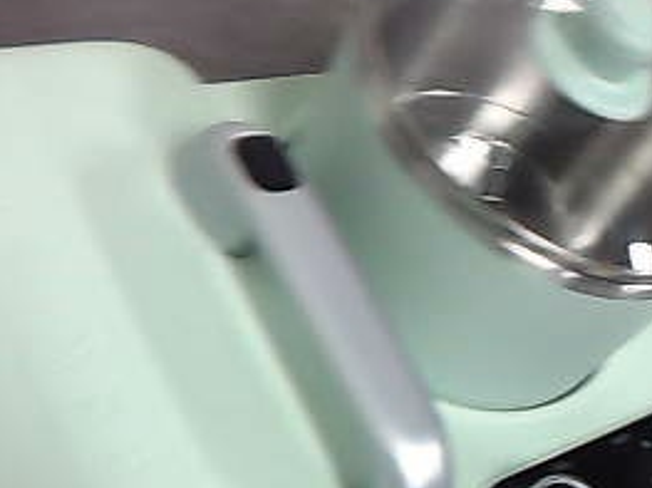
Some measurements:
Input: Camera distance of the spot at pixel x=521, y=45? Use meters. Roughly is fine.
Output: 0.43
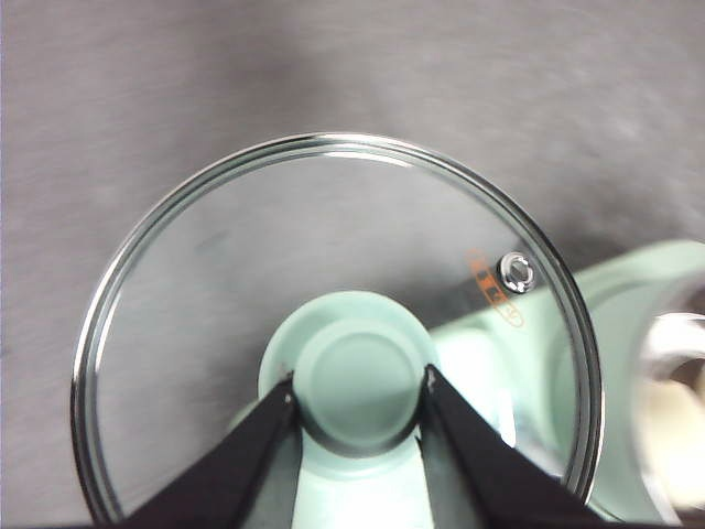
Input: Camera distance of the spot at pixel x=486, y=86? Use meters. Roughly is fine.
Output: 0.41
